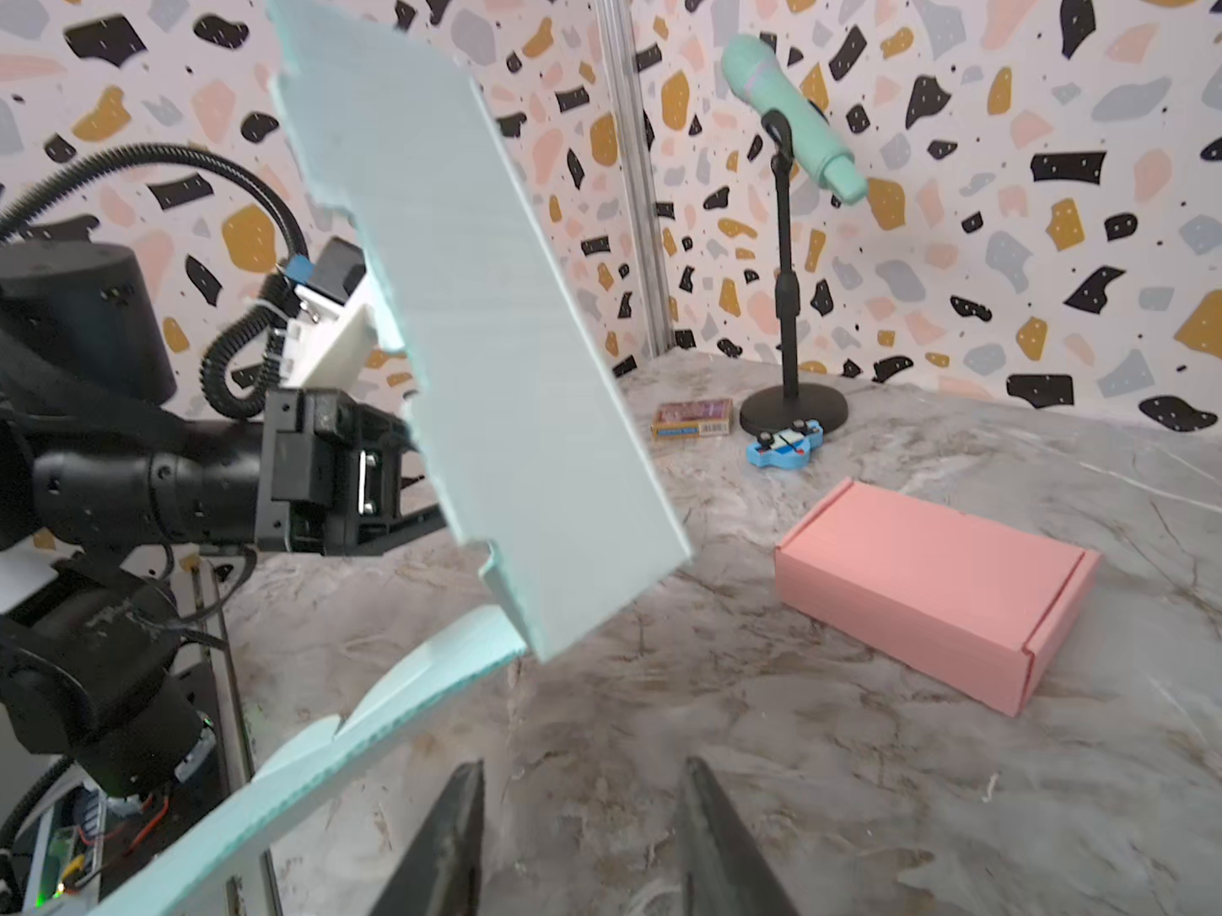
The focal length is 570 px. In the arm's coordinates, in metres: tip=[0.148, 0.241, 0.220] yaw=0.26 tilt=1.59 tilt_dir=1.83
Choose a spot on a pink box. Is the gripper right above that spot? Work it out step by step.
Pink box: at (961, 593)
Going straight down, the gripper lands at: (573, 790)
Offset right in the image ≈ 0.193 m
Offset up in the image ≈ 0.202 m
Image right, in the arm's axes = (cos(yaw), sin(yaw)) = (cos(0.26), sin(0.26)) = (0.966, 0.257)
Image up, in the arm's axes = (-sin(yaw), cos(yaw)) = (-0.257, 0.966)
Move = offset right × image right + offset up × image up = 0.193 × (0.966, 0.257) + 0.202 × (-0.257, 0.966) = (0.135, 0.245) m
New position = tip + move = (0.148, 0.241) + (0.135, 0.245) = (0.283, 0.486) m
Distance to move = √(0.135² + 0.245²) = 0.280 m
Lined up (within 0.02 m)? 0.280 ≥ 0.02, so no
